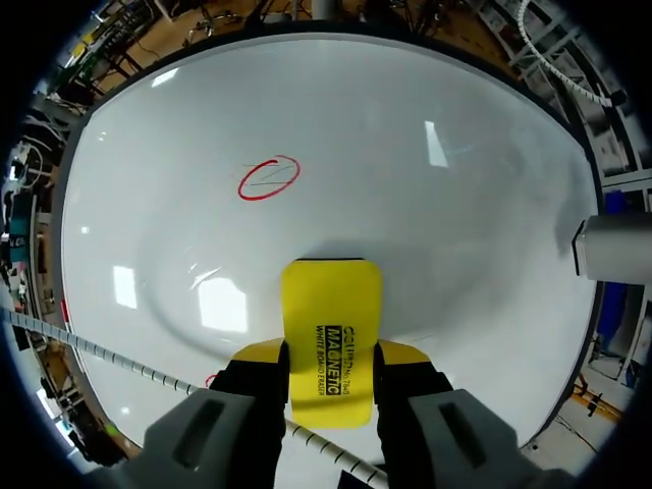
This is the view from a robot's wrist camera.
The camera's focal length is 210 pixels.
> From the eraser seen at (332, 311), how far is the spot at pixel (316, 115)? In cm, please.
12.3
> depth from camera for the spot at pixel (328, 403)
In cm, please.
9.6
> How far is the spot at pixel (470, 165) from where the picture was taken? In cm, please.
12.8
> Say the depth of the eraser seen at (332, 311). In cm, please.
9.9
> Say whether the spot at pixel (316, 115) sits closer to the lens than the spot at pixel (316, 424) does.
no
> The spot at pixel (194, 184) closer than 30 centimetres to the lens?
yes
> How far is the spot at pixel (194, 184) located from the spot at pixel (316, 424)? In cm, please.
17.5
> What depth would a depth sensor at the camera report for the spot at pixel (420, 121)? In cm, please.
12.6
